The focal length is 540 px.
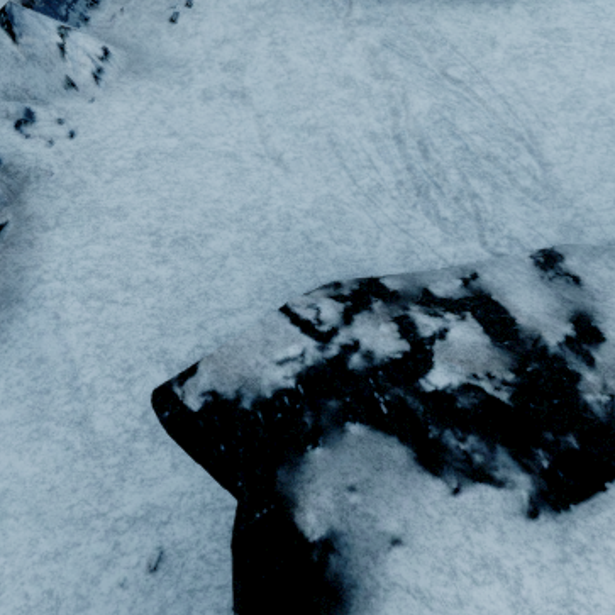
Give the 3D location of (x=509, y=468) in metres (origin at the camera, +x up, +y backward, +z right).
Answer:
(-0.84, -2.82, 1.06)

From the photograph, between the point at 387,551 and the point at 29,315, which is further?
the point at 29,315

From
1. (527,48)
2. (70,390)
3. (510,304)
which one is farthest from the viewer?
(527,48)

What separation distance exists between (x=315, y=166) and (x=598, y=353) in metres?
2.32

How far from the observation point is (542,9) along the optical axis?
16.0 feet

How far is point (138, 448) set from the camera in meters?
3.04

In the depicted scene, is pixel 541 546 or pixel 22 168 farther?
pixel 22 168

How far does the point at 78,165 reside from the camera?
12.4 ft

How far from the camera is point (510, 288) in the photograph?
3.60 meters

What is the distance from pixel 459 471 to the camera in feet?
9.27

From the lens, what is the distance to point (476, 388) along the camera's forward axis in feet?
10.0

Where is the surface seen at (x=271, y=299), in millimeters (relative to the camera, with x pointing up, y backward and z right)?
(58, -3481, -221)

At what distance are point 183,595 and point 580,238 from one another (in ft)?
11.4

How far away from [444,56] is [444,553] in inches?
153

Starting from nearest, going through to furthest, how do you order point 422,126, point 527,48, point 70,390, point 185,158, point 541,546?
point 541,546 → point 70,390 → point 185,158 → point 422,126 → point 527,48

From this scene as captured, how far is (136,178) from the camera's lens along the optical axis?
12.4 ft

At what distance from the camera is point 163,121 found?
4.11 m

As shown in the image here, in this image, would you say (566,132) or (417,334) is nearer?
(417,334)

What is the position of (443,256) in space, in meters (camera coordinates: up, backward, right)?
(0.36, -3.78, 0.96)

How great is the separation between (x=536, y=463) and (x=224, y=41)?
155 inches

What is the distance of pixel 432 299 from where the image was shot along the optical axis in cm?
349

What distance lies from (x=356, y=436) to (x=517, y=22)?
4100 millimetres

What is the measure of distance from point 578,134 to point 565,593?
3442 mm
